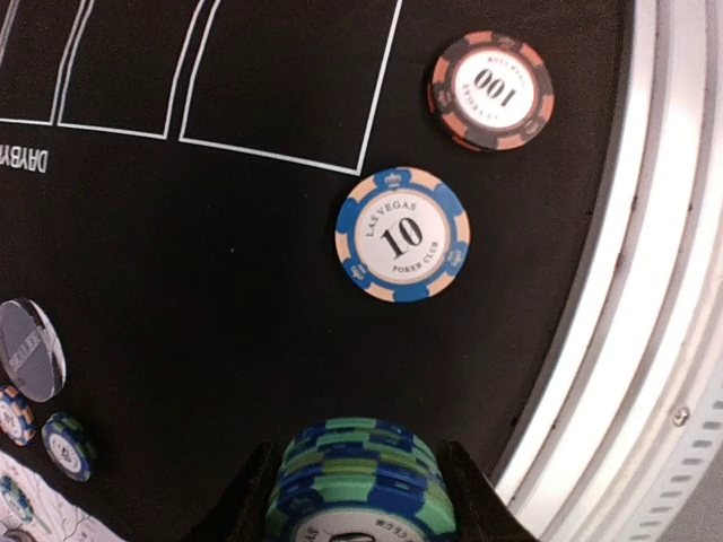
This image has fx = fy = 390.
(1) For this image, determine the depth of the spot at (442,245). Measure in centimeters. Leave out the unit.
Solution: 11.1
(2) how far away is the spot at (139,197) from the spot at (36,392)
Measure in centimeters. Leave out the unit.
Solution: 13.7
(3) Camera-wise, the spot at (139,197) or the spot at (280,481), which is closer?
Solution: spot at (280,481)
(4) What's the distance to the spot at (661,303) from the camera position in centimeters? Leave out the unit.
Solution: 11.9
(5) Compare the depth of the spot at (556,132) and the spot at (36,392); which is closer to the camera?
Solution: spot at (556,132)
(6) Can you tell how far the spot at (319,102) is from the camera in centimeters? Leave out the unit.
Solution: 12.2
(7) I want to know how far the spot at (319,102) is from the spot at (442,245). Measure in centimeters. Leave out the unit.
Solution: 6.3
